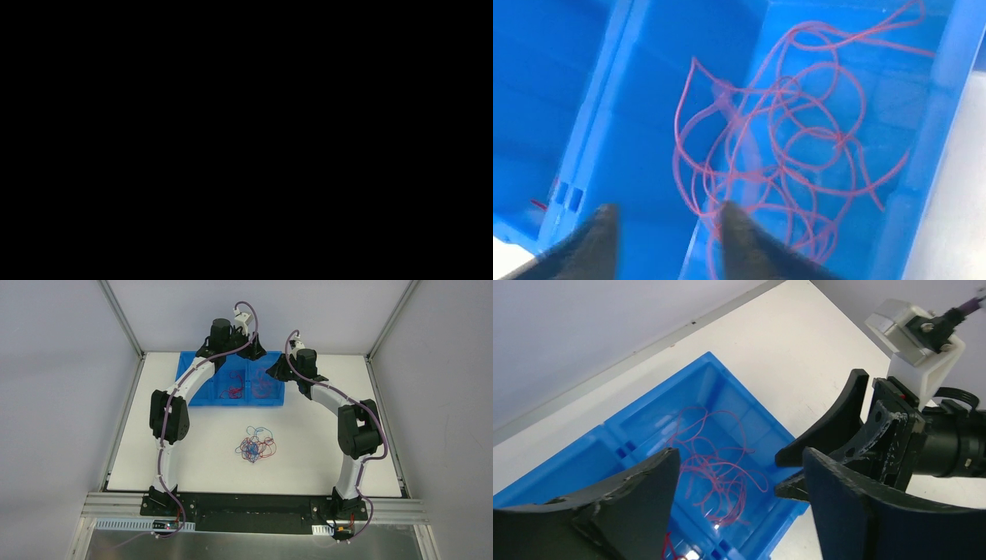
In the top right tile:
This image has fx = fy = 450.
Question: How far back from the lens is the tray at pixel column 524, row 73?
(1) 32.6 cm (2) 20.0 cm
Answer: 1

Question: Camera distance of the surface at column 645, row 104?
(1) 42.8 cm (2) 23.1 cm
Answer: 2

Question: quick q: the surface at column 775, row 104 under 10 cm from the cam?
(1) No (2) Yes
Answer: 1

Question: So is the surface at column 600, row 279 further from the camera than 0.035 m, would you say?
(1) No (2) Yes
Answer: 2

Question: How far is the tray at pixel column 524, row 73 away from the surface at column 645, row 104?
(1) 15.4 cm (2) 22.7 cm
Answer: 1

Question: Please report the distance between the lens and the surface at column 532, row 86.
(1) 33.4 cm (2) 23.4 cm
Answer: 1

